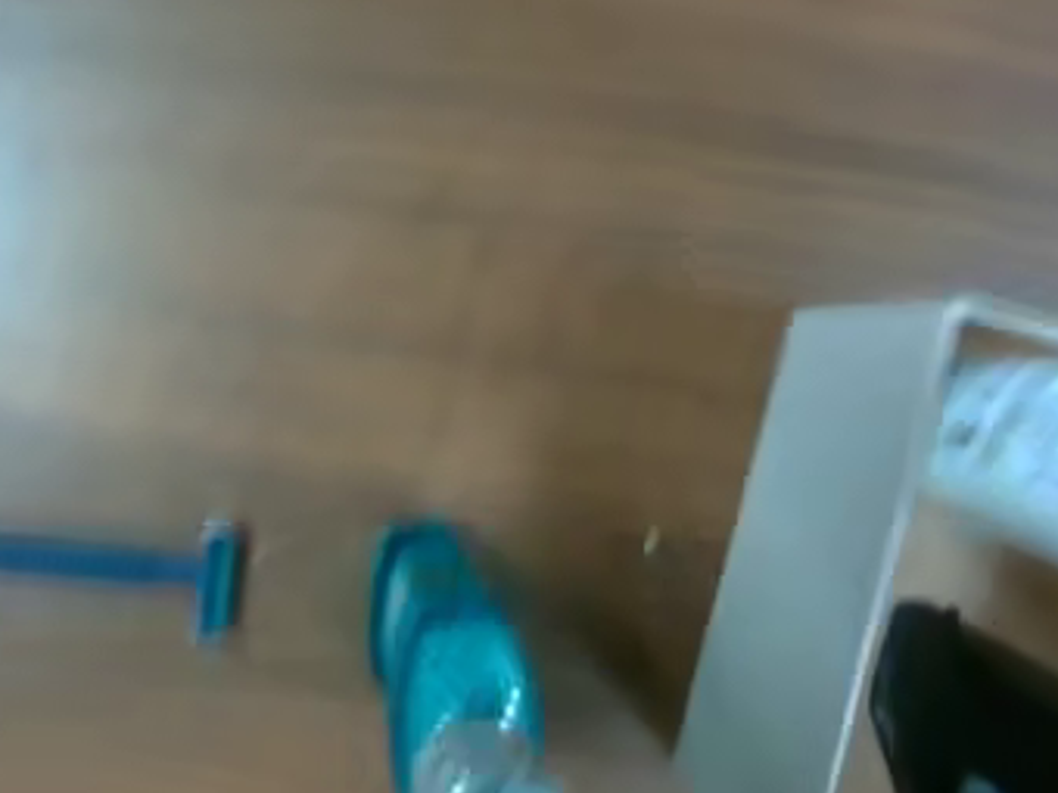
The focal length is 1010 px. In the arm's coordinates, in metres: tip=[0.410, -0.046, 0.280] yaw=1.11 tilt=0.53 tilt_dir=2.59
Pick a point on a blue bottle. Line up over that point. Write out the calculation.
Blue bottle: pixel (443, 679)
Where the gripper would land: (351, 431)
Gap right in the image: about 0.022 m
Gap up in the image: about -0.053 m
Image right, in the arm's axes = (cos(yaw), sin(yaw)) = (cos(1.11), sin(1.11)) = (0.445, 0.896)
Image up, in the arm's axes = (-sin(yaw), cos(yaw)) = (-0.896, 0.445)
Move = gap right * image right + gap up * image up = 0.022 * (0.445, 0.896) + (-0.053) * (-0.896, 0.445) = (0.057, -0.004) m
Goal = tip + move = (0.410, -0.046) + (0.057, -0.004) = (0.467, -0.050) m
Length of the move = sqrt(0.057^2 + (-0.004)^2) = 0.057 m
Lined up before moving (within 0.02 m)? 0.057 >= 0.02, so no
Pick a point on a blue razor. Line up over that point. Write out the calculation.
Blue razor: pixel (85, 564)
Where the gripper would land: (351, 431)
Gap right in the image: about -0.099 m
Gap up in the image: about -0.052 m
Image right, in the arm's axes = (cos(yaw), sin(yaw)) = (cos(1.11), sin(1.11)) = (0.445, 0.896)
Image up, in the arm's axes = (-sin(yaw), cos(yaw)) = (-0.896, 0.445)
Move = gap right * image right + gap up * image up = -0.099 * (0.445, 0.896) + (-0.052) * (-0.896, 0.445) = (0.003, -0.112) m
Goal = tip + move = (0.410, -0.046) + (0.003, -0.112) = (0.413, -0.158) m
Length of the move = sqrt(0.003^2 + (-0.112)^2) = 0.112 m
Lined up before moving (within 0.02 m)? 0.112 >= 0.02, so no
